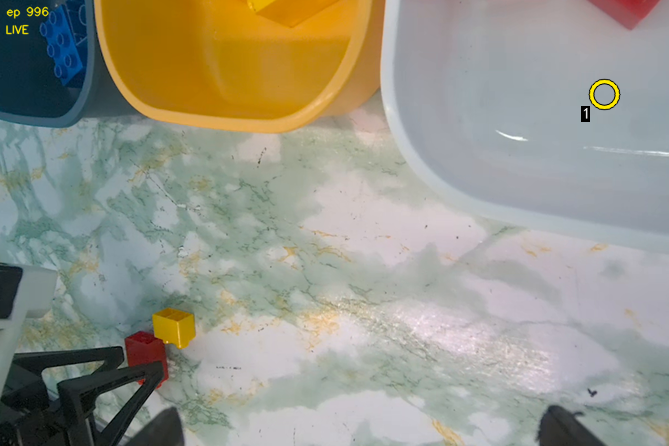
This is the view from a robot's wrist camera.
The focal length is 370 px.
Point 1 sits 161 millimetres from the gripper's fingertips.
